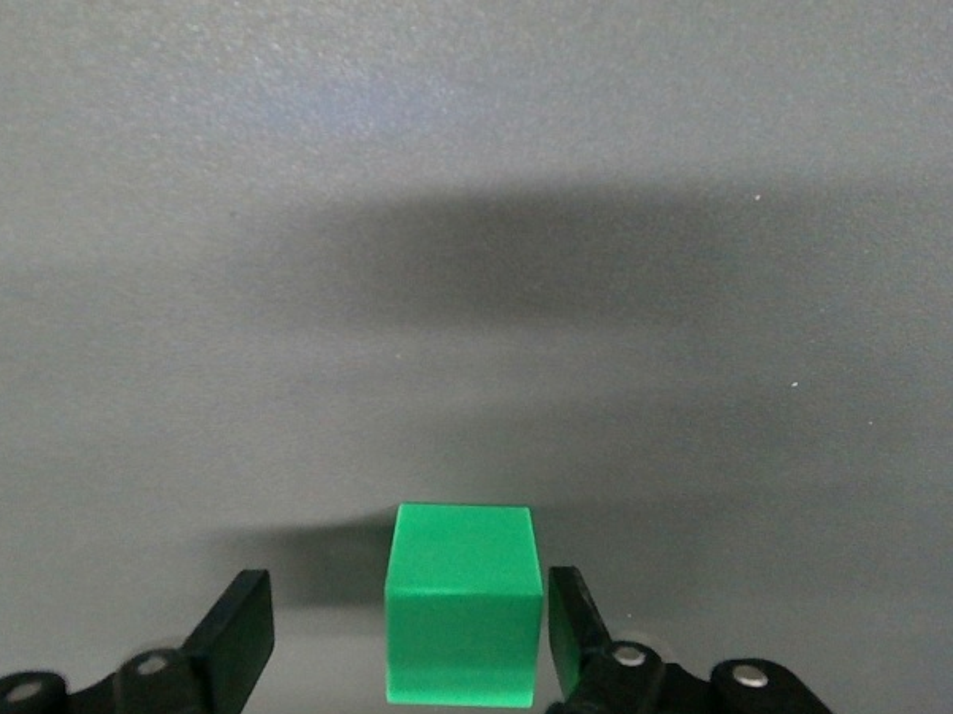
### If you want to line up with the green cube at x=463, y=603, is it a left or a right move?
right

